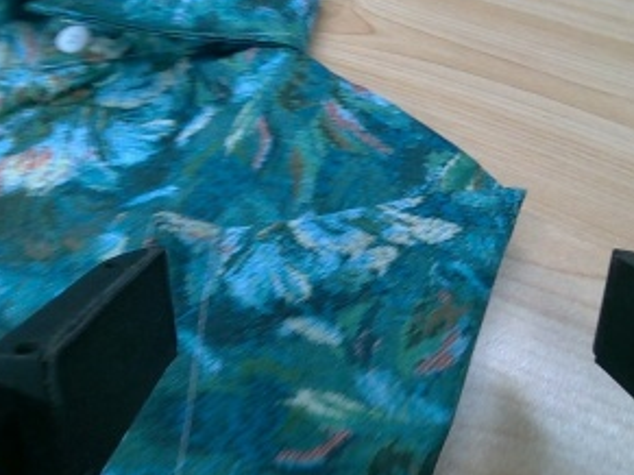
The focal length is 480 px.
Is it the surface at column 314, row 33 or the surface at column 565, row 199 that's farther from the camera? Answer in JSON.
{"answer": "surface at column 314, row 33"}

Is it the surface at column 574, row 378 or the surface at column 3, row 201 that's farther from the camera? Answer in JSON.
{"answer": "surface at column 3, row 201"}

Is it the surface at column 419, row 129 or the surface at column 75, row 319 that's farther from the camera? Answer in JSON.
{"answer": "surface at column 419, row 129"}

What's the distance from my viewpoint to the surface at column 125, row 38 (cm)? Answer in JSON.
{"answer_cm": 18.2}

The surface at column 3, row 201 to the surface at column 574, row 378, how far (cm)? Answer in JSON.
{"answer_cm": 17.6}

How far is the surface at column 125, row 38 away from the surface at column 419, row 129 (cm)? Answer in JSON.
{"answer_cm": 12.0}

